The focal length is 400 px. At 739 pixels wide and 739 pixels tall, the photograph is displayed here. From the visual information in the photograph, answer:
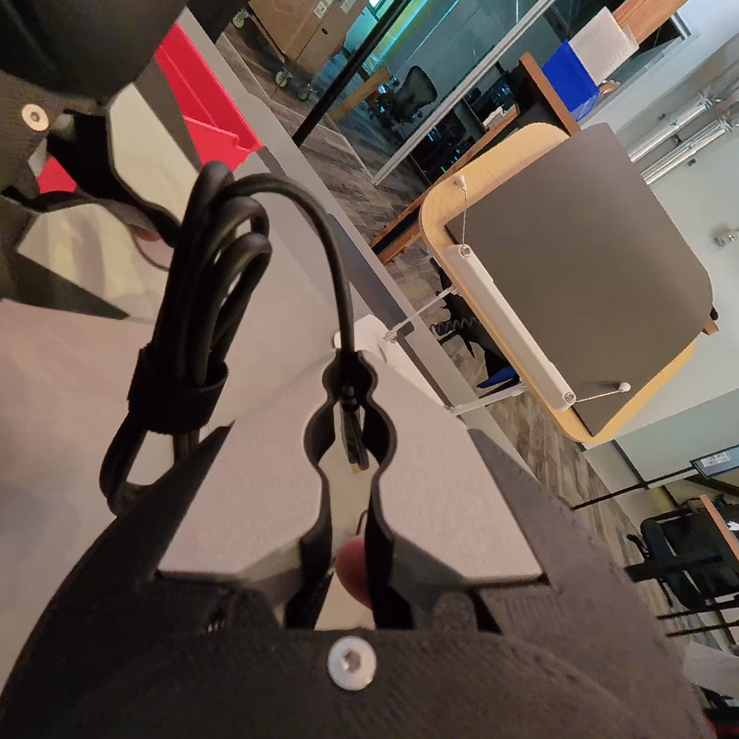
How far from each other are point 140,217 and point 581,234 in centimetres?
47.9

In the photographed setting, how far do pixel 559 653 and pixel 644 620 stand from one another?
0.016 metres

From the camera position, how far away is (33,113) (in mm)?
104

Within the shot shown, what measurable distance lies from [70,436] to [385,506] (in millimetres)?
220

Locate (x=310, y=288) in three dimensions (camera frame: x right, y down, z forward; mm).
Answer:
(-79, -103, 515)

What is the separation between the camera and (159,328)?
0.333 feet

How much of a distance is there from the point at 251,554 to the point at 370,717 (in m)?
0.030

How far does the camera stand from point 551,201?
0.478m

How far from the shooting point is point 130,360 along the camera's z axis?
0.266 m

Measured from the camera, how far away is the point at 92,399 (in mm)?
232

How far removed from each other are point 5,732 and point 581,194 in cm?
59.4

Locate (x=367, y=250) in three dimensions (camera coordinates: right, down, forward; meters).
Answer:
(-0.008, -0.222, 0.766)

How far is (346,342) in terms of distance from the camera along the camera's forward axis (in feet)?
0.433

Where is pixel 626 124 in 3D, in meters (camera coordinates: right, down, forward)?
(2.240, -2.134, 3.741)

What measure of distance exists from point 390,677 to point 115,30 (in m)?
0.083

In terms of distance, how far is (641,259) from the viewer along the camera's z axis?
515 mm

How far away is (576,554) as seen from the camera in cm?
6.8

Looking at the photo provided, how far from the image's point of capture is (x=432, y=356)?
2.375ft
